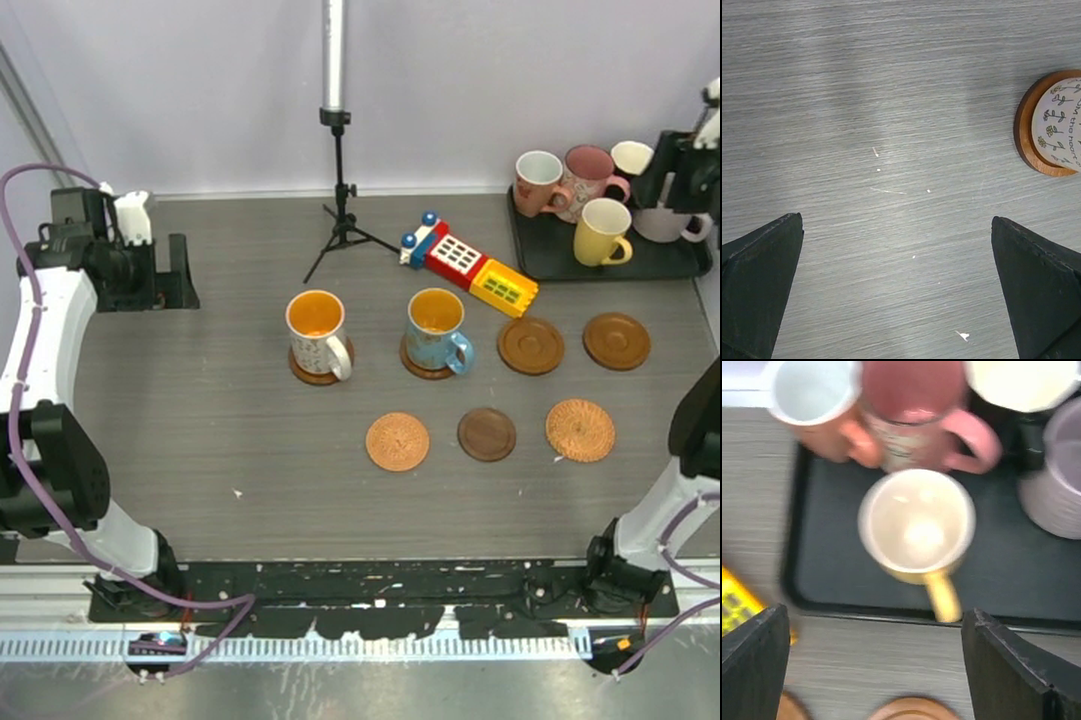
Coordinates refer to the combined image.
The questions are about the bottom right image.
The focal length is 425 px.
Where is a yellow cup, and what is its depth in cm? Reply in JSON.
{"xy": [919, 530], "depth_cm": 33.9}
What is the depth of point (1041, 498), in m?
0.362
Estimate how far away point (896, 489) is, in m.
0.328
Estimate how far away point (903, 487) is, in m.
0.329
